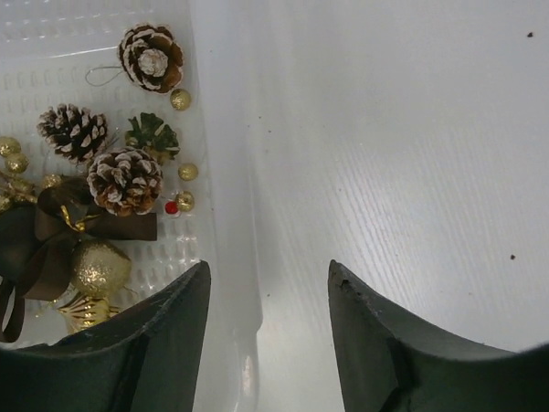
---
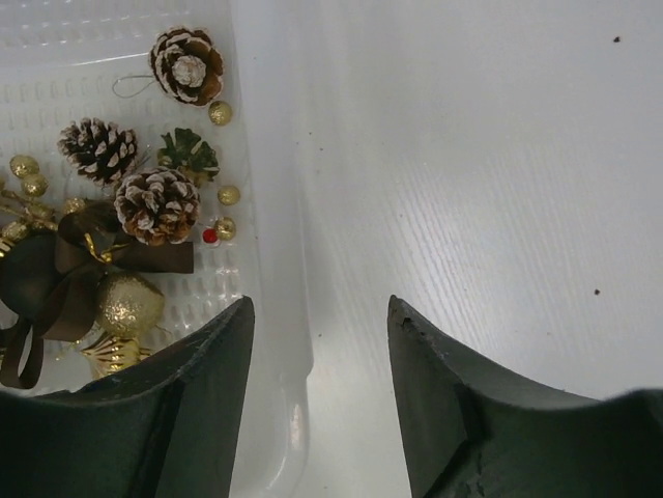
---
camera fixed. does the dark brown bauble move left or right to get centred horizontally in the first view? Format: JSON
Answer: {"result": "right"}
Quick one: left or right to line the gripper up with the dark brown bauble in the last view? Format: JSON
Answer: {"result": "left"}
